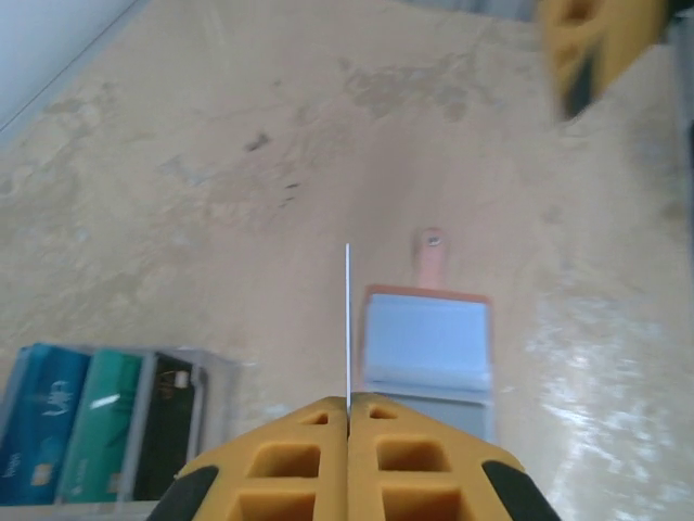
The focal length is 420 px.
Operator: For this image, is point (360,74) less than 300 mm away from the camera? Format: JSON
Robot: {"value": false}
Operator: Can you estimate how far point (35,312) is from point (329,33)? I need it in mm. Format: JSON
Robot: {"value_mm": 471}
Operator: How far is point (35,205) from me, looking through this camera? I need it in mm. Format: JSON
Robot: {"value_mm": 421}
